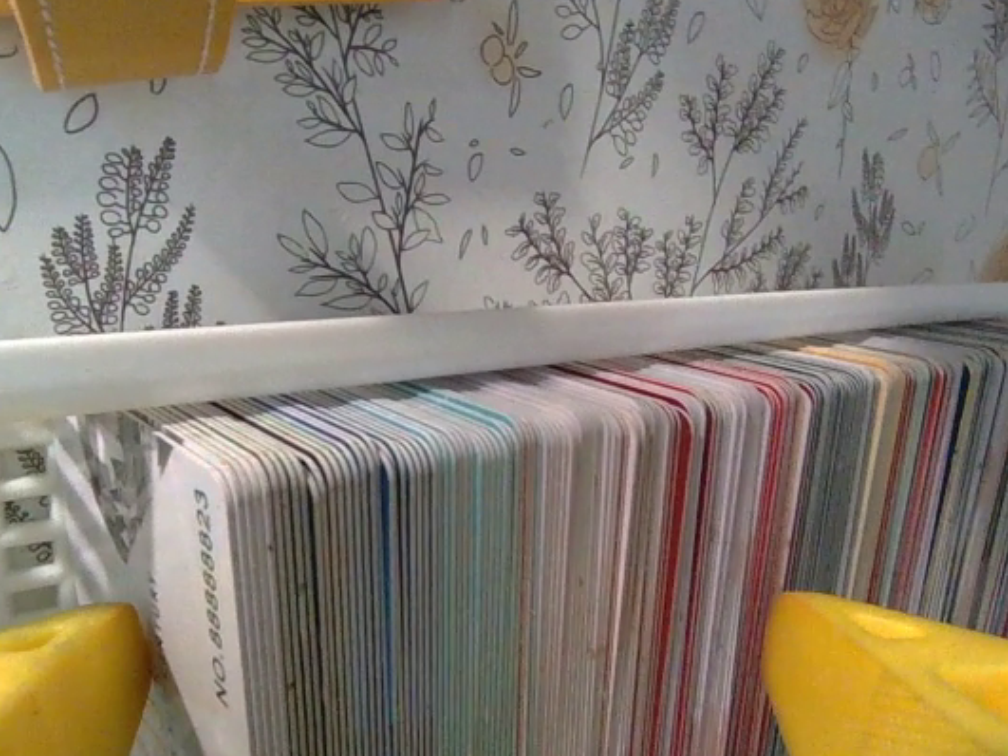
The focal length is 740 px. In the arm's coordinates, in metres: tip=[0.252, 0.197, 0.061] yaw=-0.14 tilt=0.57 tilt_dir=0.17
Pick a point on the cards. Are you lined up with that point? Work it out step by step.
Cards: at (595, 542)
Where the gripper would land: (457, 633)
Offset right in the picture: about 0.016 m
Offset up in the picture: about 0.011 m
Picture right, in the arm's axes = (cos(yaw), sin(yaw)) = (cos(-0.14), sin(-0.14)) = (0.990, -0.140)
Picture up, in the arm's axes = (-sin(yaw), cos(yaw)) = (0.140, 0.990)
Move = offset right * picture right + offset up * picture up = 0.016 * (0.990, -0.140) + 0.011 * (0.140, 0.990) = (0.017, 0.009) m
Target = tip + move = (0.252, 0.197) + (0.017, 0.009) = (0.269, 0.206) m
Distance to move = sqrt(0.017^2 + 0.009^2) = 0.019 m
Lined up (within 0.02 m)? 0.019 < 0.02, so yes
